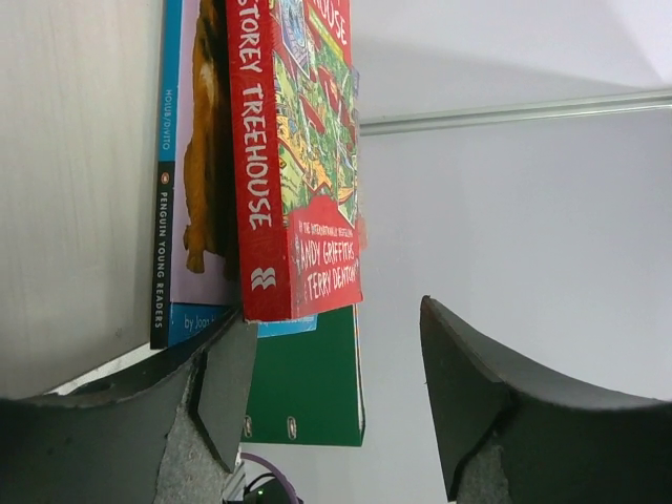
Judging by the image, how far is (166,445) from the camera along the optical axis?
0.07 meters

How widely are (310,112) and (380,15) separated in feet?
1.23

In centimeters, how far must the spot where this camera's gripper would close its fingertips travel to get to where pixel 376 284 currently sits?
73.6

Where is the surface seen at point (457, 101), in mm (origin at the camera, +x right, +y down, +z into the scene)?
(216, -285, 767)

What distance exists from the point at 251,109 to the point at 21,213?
7.4cm

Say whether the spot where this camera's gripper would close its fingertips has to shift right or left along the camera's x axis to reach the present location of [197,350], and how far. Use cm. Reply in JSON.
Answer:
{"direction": "left", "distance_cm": 3.1}

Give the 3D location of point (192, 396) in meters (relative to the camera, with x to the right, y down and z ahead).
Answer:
(-0.031, 0.030, 0.085)

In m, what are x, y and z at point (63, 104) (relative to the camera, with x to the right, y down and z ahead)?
(-0.055, -0.030, 0.081)

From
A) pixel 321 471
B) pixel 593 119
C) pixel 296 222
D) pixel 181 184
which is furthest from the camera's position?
pixel 321 471

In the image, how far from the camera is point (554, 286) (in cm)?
80.6

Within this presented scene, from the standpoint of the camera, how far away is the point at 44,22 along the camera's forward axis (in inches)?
3.01

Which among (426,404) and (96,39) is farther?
(426,404)

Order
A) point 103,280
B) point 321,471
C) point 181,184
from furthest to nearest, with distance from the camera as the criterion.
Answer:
point 321,471 > point 181,184 > point 103,280

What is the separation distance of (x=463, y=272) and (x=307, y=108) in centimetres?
74.2

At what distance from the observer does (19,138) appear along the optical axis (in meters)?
0.07

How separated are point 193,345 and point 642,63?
784 millimetres

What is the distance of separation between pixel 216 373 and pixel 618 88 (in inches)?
34.34

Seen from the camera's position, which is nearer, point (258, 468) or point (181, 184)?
point (181, 184)

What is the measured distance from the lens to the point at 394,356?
34.55 inches

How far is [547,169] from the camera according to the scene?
2.617ft

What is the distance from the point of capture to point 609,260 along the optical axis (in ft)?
2.57

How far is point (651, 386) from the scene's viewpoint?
774 mm

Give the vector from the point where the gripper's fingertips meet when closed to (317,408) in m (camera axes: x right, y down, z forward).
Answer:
(-0.039, 0.243, 0.541)

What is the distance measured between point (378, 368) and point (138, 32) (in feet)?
2.79

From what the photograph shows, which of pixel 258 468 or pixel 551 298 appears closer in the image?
pixel 258 468

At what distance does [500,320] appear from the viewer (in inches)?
32.71

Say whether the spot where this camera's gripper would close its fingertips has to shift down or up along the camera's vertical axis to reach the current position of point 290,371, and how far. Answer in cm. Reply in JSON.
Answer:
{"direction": "down", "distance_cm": 18.1}
